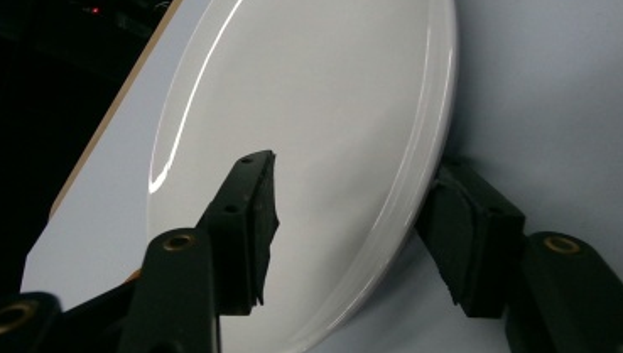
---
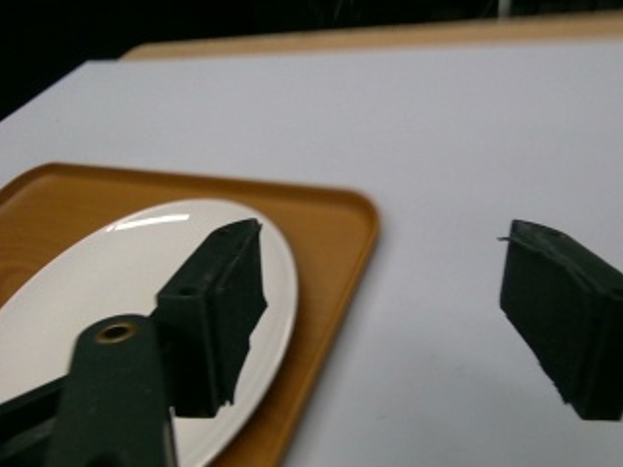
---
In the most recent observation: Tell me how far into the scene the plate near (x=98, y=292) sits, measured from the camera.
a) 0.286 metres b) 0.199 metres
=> a
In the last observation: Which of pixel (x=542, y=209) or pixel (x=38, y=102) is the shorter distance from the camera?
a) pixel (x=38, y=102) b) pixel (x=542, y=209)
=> b
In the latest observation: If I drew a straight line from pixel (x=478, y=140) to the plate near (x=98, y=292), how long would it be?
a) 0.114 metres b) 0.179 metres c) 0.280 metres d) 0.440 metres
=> c
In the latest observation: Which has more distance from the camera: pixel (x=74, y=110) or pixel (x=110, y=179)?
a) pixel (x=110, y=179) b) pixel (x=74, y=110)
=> b
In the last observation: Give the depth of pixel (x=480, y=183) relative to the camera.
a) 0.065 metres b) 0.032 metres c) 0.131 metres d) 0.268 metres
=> d
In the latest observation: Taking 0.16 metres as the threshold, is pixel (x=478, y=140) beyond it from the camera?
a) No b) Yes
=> b
